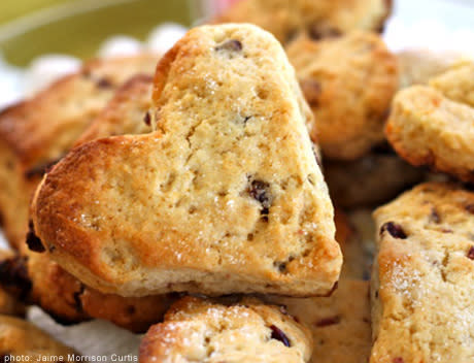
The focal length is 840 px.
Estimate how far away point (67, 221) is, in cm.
18.3
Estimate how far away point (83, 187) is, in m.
0.185
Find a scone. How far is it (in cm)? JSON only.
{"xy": [199, 183], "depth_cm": 18.4}
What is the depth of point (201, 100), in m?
0.192
